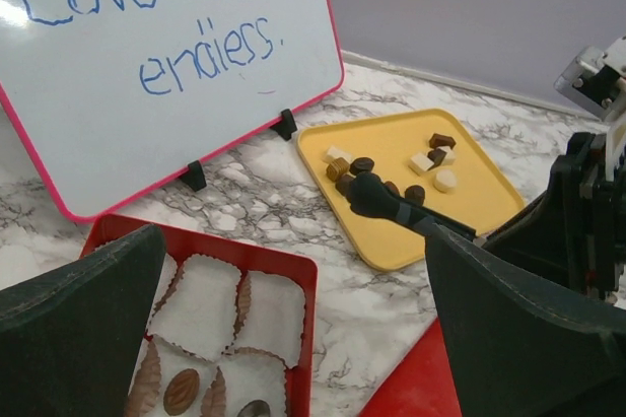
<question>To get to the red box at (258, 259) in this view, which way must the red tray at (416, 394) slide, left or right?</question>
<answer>Left</answer>
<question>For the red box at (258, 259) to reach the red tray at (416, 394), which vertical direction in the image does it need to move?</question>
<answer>Down</answer>
